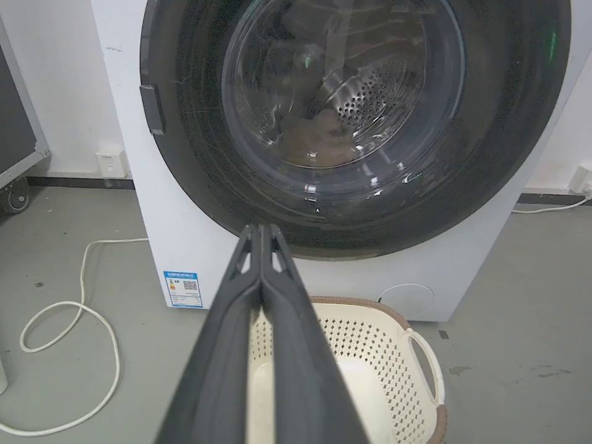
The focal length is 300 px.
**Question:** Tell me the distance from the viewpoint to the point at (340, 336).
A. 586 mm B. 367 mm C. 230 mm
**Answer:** A.

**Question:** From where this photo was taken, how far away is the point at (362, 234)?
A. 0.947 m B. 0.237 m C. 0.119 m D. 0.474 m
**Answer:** D.

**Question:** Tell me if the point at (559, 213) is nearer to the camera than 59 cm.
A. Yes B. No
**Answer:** B.

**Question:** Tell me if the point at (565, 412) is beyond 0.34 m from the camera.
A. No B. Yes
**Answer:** B.

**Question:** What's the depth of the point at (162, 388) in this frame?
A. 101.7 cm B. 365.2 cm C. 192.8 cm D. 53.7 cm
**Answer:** D.

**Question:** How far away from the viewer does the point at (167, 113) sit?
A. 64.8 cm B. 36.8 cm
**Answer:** B.

